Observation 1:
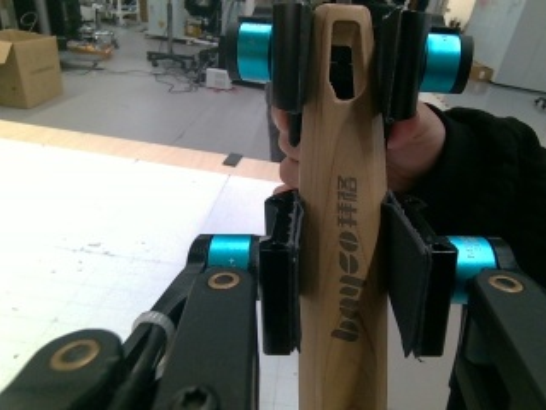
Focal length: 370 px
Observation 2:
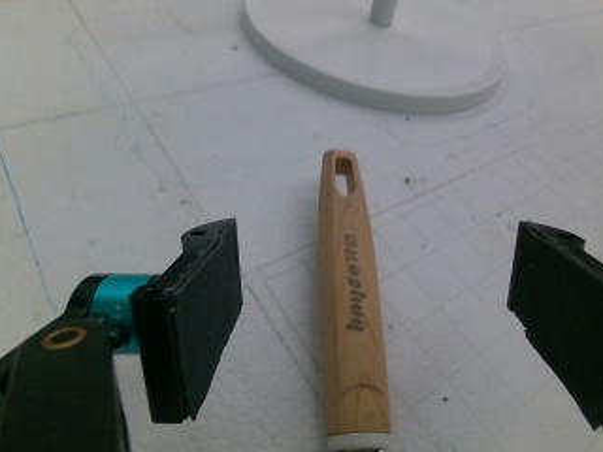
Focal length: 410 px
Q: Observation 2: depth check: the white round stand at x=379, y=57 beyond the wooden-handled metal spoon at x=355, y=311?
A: yes
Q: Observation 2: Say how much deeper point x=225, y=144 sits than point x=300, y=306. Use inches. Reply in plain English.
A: Point x=225, y=144 is farther by 2.2 inches.
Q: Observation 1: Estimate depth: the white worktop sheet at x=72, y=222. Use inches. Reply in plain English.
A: Roughly 15.4 inches from the viewpoint.
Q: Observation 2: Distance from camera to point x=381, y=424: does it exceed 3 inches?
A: yes
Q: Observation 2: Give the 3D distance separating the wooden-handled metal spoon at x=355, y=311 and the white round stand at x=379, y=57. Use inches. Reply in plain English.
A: Somewhere around 8.1 inches.
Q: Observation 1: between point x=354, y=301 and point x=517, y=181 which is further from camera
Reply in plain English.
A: Point x=517, y=181 is the more distant one.
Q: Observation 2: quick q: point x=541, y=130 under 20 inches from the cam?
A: yes
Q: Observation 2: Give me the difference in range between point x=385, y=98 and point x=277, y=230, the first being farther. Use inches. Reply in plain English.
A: Point x=385, y=98 sits 2.7 inches further back.
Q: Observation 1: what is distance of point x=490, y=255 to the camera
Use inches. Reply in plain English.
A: Maybe 2.9 inches.
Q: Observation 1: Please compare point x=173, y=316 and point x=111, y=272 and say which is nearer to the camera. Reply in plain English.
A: Should be point x=173, y=316.
